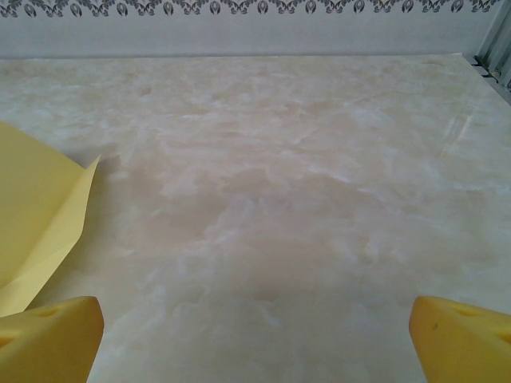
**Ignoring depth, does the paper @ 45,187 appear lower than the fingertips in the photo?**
No.

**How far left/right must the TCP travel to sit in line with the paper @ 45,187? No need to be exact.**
Around 14 cm to the left.

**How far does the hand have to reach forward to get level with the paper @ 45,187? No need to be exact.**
About 13 cm, forward only.

